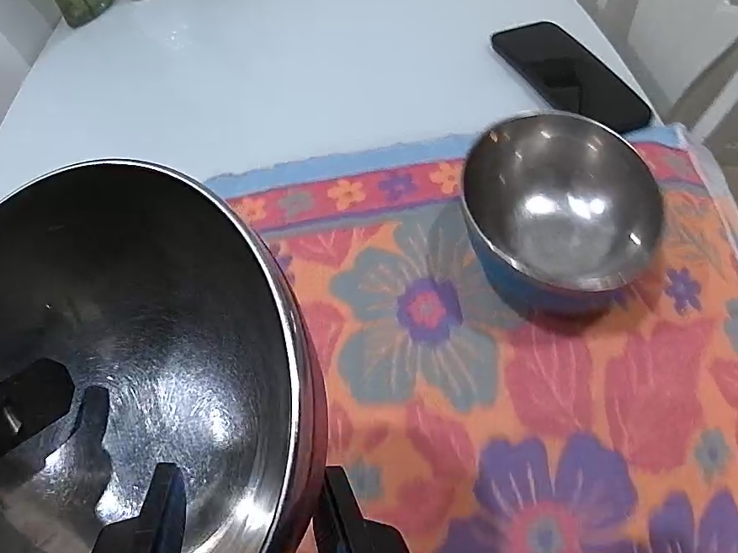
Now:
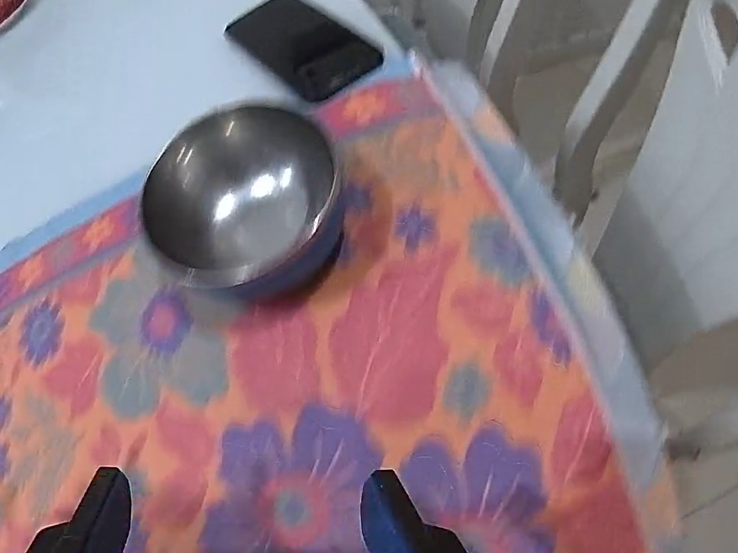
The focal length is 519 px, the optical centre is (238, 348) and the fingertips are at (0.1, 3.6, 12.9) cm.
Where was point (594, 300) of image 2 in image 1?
out of view
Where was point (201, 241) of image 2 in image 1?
[504, 237]
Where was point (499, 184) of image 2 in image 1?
out of view
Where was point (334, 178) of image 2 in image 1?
[660, 222]
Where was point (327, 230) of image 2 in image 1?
[632, 268]
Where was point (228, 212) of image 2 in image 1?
[524, 217]
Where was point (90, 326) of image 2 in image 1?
[331, 290]
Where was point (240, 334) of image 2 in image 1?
[515, 345]
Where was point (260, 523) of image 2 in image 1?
[510, 546]
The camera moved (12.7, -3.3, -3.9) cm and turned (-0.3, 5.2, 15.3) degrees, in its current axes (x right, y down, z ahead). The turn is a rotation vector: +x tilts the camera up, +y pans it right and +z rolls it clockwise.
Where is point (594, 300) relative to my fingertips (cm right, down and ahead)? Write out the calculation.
Match in image 1: out of view, so can't triangulate
Depth ≈ 24.5 cm
Right of the camera ≈ 20.4 cm
Down from the camera ≈ -2.7 cm
Offset = (right, down, depth) - fingertips = (20.4, -2.7, 24.5) - (0.1, 3.6, 12.9) = (20.3, -6.3, 11.6) cm
Would closing now pinch that exact spot? no
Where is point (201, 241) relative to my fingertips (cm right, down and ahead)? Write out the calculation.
Match in image 1: (504, 237)
Lens distortion: too large to triangulate
Depth ≈ 31.0 cm
Right of the camera = (x - centre x) × depth / focal length = (201 - 238) × 31.0 / 519 = -2.2 cm
Down from the camera = (y - centre y) × depth / focal length = (241 - 348) × 31.0 / 519 = -6.4 cm
Offset = (right, down, depth) - fingertips = (-2.2, -6.4, 31.0) - (0.1, 3.6, 12.9) = (-2.3, -10.0, 18.1) cm
Would closing now pinch that exact spot? no
